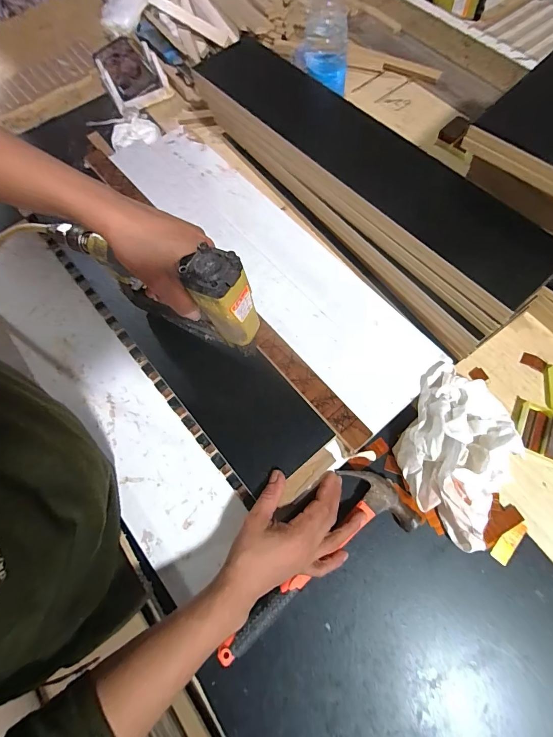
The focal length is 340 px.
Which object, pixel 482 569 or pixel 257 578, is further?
pixel 482 569

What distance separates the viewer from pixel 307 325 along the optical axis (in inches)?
17.98

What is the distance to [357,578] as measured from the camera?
1.213ft

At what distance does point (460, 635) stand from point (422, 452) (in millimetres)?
193

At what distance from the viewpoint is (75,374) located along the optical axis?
484 mm

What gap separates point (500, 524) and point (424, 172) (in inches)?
17.69

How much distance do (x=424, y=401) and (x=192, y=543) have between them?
0.318 metres

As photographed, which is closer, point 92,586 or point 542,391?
point 92,586

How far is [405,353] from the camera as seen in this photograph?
442 millimetres

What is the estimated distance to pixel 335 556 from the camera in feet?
1.183

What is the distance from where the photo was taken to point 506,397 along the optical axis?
0.426 metres

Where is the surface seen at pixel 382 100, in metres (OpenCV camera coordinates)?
(0.205, -0.510, 0.659)

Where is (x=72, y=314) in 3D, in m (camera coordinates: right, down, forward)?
(-0.294, -0.077, 0.524)

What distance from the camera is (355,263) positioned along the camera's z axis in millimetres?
510

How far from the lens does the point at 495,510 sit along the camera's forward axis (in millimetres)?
375

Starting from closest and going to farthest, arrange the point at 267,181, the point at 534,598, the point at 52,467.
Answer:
1. the point at 52,467
2. the point at 534,598
3. the point at 267,181

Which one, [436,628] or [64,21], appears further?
[64,21]

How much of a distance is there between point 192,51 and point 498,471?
89.3 cm

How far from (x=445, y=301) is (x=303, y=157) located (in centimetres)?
26.2

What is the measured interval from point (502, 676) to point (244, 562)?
0.951ft

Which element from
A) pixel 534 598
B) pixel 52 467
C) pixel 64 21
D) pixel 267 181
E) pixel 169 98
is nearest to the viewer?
pixel 52 467

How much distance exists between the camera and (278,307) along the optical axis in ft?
1.544

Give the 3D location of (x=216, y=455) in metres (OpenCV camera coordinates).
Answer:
(-0.070, 0.105, 0.411)
